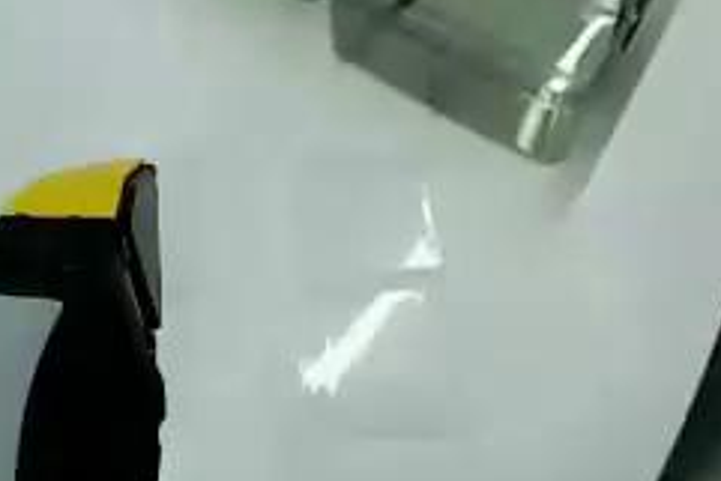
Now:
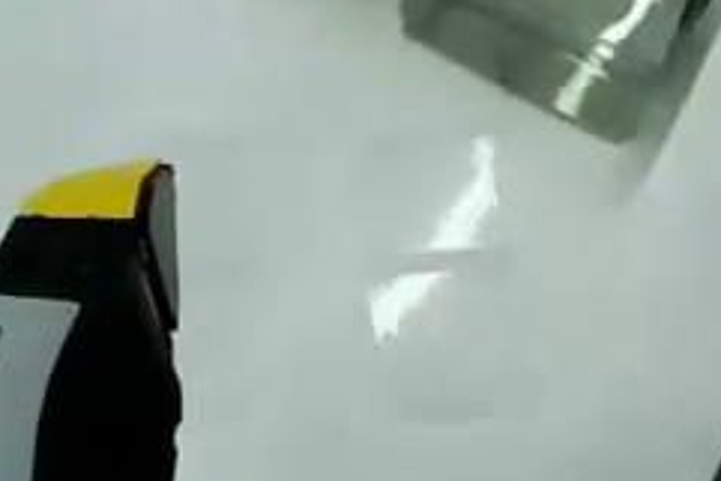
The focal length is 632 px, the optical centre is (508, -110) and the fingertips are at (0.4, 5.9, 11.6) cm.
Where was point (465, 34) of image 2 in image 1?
[396, 56]
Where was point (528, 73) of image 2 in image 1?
[459, 94]
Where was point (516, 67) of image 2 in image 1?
[446, 88]
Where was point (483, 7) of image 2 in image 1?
[410, 29]
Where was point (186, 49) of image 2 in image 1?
[132, 72]
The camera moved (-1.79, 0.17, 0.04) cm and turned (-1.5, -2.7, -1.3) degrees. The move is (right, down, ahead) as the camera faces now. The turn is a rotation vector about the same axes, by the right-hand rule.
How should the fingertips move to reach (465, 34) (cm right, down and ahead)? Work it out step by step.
Same point in image 1: (396, 56)
Lens distortion: too large to triangulate
Depth by eye ≈ 24.7 cm
Right of the camera = (x - centre x) × depth / focal length = (465 - 508) × 24.7 / 632 = -1.7 cm
Down from the camera = (y - centre y) × depth / focal length = (34 - (-110)) × 24.7 / 632 = 5.6 cm
Offset = (right, down, depth) - fingertips = (-1.7, 5.6, 24.7) - (0.4, 5.9, 11.6) = (-2.1, -0.3, 13.1) cm
Between the fingers? no
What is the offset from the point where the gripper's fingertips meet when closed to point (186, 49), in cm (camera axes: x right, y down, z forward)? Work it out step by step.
Same point in image 1: (132, 72)
Lens distortion: too large to triangulate
Depth by eye ≈ 24.5 cm
Right of the camera ≈ -14.1 cm
Down from the camera ≈ 7.0 cm
Offset = (right, down, depth) - fingertips = (-14.1, 7.0, 24.5) - (0.4, 5.9, 11.6) = (-14.5, 1.1, 12.9) cm
Between the fingers? no
